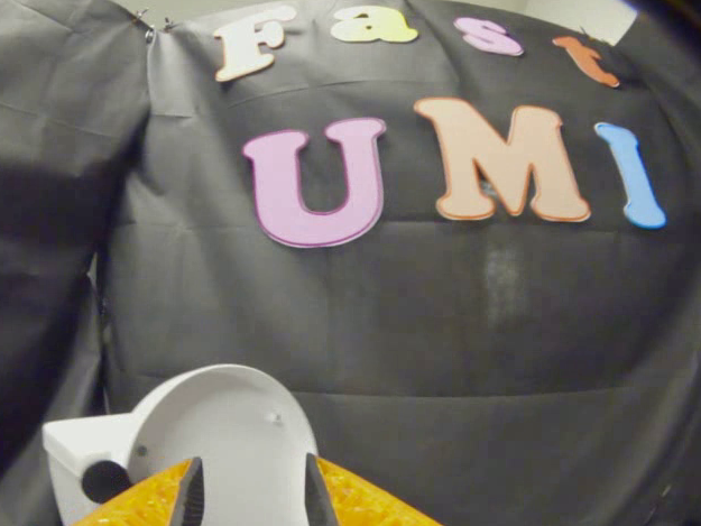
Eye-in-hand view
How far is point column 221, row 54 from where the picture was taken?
842 millimetres

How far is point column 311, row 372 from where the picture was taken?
630 millimetres

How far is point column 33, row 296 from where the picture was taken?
458 millimetres

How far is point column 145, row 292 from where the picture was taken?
680 millimetres

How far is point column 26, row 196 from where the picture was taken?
451 millimetres

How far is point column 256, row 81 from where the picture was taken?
800 millimetres

